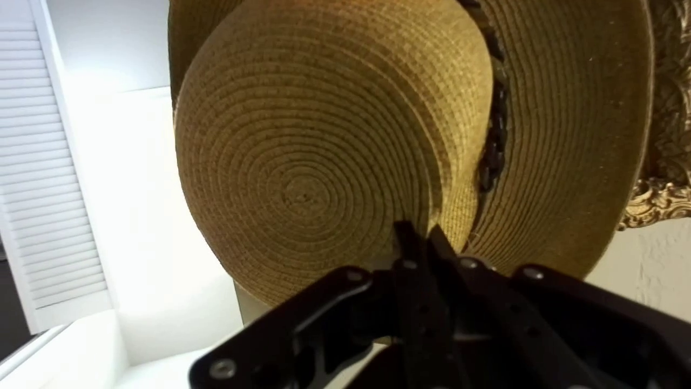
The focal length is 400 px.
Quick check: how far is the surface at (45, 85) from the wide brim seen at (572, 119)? 186.3 centimeters.
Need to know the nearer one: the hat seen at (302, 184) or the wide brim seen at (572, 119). The hat.
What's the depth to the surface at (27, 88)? 148.6 centimeters.
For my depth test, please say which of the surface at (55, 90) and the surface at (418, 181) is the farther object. The surface at (55, 90).
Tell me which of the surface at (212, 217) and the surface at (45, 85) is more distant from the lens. The surface at (45, 85).
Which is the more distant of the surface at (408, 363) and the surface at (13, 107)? The surface at (13, 107).
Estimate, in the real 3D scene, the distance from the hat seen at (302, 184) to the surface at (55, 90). 178.4 centimeters.
